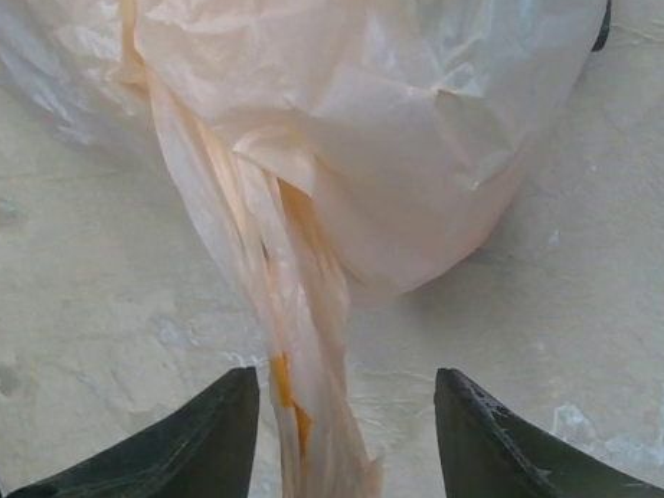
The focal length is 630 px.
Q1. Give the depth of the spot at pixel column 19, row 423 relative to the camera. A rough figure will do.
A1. That's 278 mm.

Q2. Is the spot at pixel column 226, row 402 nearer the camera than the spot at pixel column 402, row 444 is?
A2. Yes

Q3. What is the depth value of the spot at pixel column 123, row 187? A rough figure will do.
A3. I'd say 261 mm.

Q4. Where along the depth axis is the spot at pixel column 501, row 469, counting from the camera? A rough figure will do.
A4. The spot at pixel column 501, row 469 sits about 82 mm away.

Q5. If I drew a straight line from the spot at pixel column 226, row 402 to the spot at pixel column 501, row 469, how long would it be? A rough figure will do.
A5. That's roughly 52 mm.

